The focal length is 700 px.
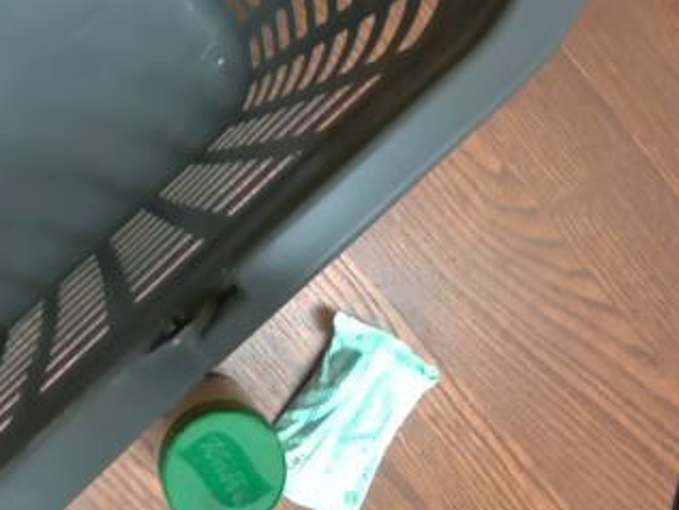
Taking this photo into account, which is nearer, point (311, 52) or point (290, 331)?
point (311, 52)

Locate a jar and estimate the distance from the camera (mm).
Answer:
(219, 470), 357 mm

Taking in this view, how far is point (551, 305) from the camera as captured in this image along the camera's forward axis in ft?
1.661

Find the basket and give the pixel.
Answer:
(427, 136)

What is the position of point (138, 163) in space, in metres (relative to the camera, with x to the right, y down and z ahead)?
(-0.122, -0.055, 0.409)

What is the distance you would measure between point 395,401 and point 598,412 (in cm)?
16.8

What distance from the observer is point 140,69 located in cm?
40.7

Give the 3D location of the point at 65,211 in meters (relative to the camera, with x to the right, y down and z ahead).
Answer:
(-0.164, -0.026, 0.399)

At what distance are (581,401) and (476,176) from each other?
0.585 feet

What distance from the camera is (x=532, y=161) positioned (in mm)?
498

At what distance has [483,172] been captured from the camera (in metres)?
0.487

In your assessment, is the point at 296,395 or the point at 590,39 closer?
the point at 296,395

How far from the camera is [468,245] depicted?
0.486 meters

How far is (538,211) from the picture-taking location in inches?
19.70

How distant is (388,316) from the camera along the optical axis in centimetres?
47.0

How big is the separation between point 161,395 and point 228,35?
0.996 feet

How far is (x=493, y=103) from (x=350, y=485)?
32.2 cm

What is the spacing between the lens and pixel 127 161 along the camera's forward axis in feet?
1.336

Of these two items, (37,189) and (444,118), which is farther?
(37,189)
